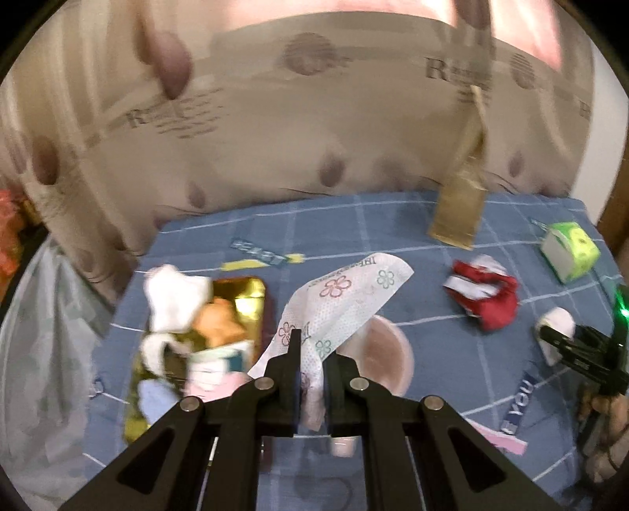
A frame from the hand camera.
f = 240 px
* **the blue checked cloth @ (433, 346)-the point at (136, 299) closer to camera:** The blue checked cloth @ (433, 346).
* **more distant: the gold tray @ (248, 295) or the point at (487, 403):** The gold tray @ (248, 295).
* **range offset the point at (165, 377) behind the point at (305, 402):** 15.4 cm.
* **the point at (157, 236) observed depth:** 48.4 cm.
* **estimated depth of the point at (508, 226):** 35.2 cm.
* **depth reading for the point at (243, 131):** 36.2 cm.
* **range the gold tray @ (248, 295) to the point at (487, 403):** 33.0 cm.
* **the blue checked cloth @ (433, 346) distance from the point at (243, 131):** 44.2 cm.
